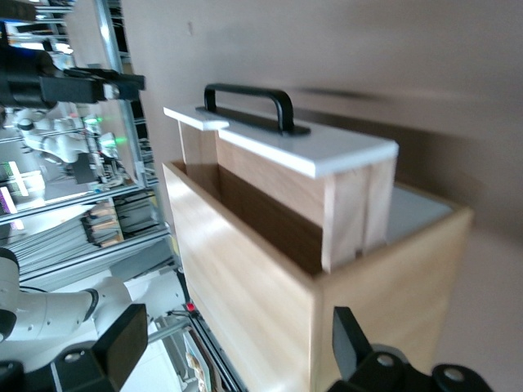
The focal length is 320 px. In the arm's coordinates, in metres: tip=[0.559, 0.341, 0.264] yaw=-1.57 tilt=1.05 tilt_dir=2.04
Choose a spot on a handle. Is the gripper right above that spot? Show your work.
Handle: at (280, 98)
Going straight down, the gripper lands at: (488, 183)
Offset right in the picture ≈ -0.116 m
Offset up in the picture ≈ 0.075 m
Picture right, in the arm's axes = (cos(yaw), sin(yaw)) = (cos(-1.57), sin(-1.57)) = (0.001, -1.000)
Picture up, in the arm's axes = (-sin(yaw), cos(yaw)) = (1.000, 0.001)
Move = offset right × picture right + offset up × picture up = -0.116 × (0.001, -1.000) + 0.075 × (1.000, 0.001) = (0.075, 0.116) m
Goal = tip + move = (0.559, 0.341) + (0.075, 0.116) = (0.634, 0.457) m
Distance to move = √(0.075² + 0.116²) = 0.138 m
Lined up (within 0.02 m)? 0.138 ≥ 0.02, so no
